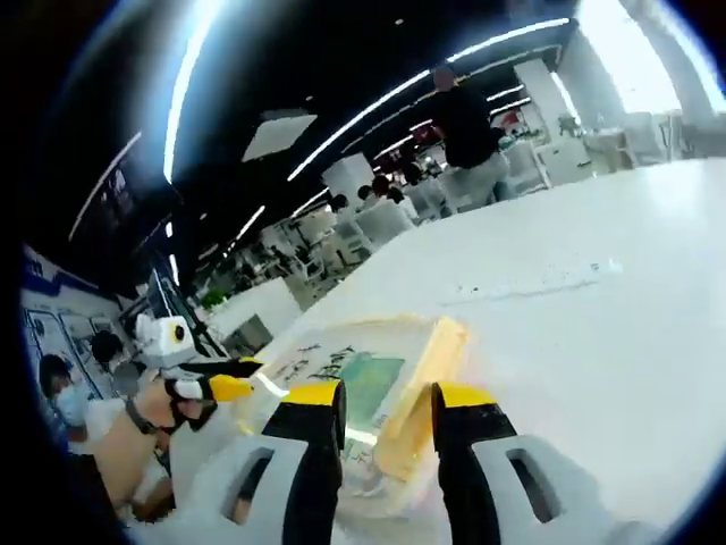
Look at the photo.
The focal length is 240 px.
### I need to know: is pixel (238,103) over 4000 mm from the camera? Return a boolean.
false

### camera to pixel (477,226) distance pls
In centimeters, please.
66.0

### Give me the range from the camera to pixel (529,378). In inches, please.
7.3

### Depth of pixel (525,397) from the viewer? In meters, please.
0.170

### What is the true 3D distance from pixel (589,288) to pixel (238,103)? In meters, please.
3.184

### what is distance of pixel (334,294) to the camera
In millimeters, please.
719

